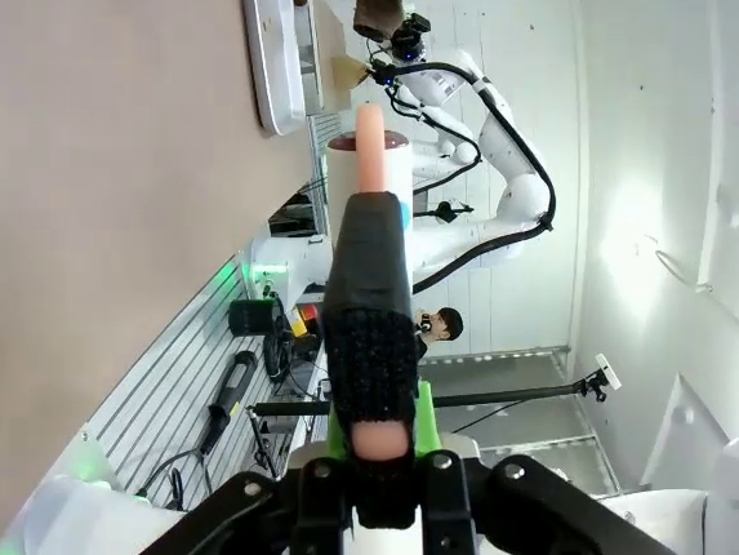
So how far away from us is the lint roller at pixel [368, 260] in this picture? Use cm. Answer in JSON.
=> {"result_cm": 11.2}
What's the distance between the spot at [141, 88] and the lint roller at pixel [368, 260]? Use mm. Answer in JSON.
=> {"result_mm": 401}
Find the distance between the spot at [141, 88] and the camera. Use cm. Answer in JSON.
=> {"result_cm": 39.3}
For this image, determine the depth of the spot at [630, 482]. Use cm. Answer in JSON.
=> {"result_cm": 289.4}
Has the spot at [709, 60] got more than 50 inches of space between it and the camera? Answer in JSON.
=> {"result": true}
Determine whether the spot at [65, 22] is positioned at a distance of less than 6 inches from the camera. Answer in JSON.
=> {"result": false}
